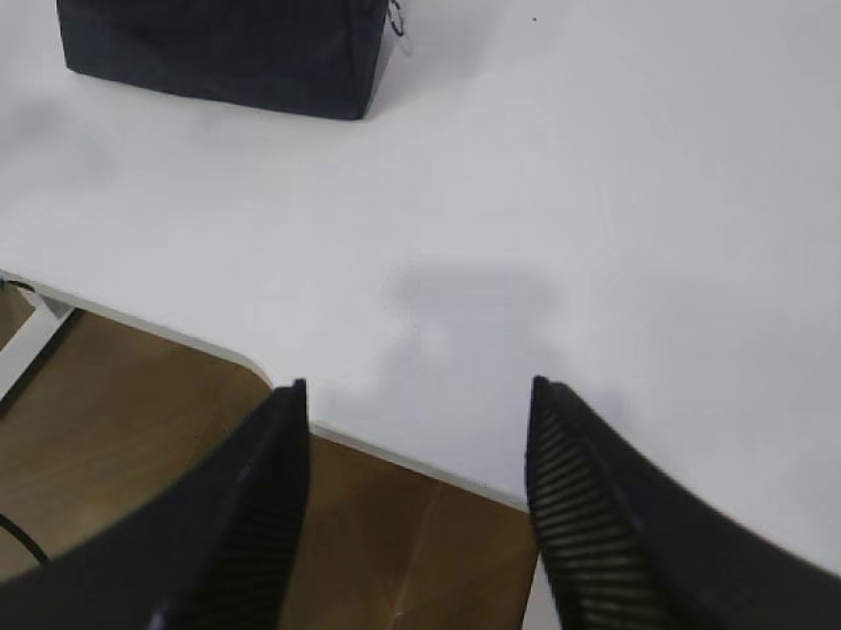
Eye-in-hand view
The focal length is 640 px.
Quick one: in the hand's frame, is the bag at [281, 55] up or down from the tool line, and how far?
It's 36mm up in the gripper's frame.
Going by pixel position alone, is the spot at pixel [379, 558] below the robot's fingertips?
Yes.
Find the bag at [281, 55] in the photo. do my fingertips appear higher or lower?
In the photo, the fingertips appear lower than the bag at [281, 55].
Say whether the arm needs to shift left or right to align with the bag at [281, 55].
For the bag at [281, 55], it's left.
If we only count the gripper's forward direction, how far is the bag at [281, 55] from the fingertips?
385mm from the fingertips.
